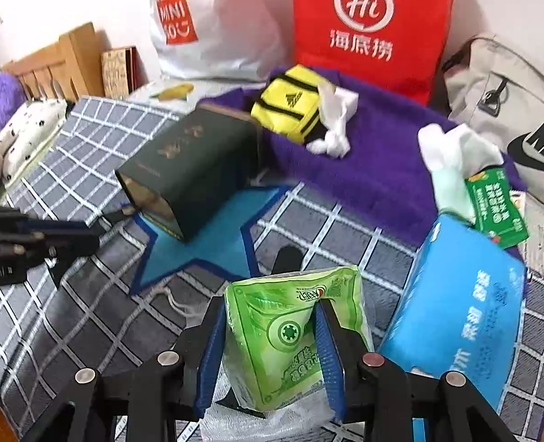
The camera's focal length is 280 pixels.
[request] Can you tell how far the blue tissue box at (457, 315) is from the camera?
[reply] 13 cm.
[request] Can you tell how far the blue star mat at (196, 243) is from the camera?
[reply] 24 cm.
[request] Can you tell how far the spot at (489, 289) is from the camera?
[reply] 14 cm.
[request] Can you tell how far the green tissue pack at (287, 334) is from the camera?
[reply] 11 cm.
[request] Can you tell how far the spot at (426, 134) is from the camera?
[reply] 27 cm.
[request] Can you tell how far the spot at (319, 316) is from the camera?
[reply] 11 cm.
